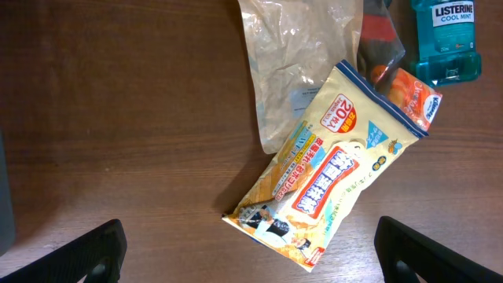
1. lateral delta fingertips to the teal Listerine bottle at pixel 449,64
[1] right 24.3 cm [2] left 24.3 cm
[1] right 24.3 cm
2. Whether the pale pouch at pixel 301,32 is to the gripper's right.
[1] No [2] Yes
[2] Yes
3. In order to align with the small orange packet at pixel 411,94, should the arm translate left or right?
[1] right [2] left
[1] right
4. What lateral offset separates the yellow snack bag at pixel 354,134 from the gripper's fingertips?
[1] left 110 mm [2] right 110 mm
[2] right 110 mm
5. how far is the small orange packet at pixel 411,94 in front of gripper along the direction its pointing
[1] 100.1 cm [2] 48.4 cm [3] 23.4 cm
[3] 23.4 cm
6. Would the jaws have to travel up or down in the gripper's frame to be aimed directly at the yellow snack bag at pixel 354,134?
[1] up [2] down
[2] down
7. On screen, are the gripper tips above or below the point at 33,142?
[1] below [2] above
[1] below
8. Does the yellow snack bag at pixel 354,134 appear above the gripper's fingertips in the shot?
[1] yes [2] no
[1] yes
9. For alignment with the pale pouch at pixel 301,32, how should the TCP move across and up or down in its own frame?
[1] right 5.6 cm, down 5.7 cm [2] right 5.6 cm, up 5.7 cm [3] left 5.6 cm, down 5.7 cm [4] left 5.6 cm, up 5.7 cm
[2] right 5.6 cm, up 5.7 cm
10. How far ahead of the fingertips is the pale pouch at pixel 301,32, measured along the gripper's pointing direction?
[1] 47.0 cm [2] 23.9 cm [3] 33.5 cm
[2] 23.9 cm
